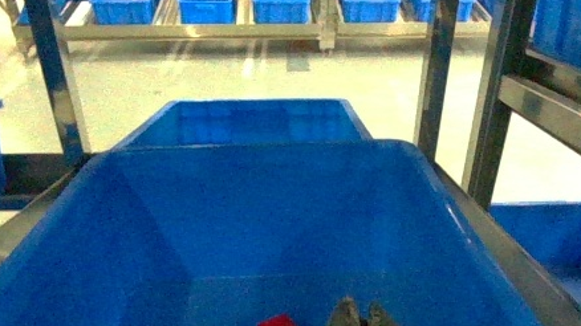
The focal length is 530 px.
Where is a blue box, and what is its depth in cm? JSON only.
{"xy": [186, 123], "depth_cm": 98.2}
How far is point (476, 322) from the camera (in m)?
0.350
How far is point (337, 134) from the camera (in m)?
0.946
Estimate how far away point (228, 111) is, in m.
0.988
